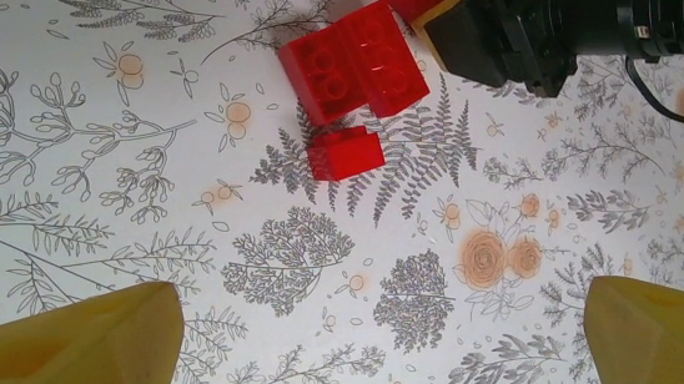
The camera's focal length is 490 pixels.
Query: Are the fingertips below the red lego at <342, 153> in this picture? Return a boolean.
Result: True
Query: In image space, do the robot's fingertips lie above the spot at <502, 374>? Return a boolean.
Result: True
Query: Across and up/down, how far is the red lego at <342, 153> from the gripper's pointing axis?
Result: 0.7 inches to the left and 2.2 inches down
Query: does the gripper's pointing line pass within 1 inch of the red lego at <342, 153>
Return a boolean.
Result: False
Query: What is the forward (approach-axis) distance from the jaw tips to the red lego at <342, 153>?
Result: Roughly 6.1 inches
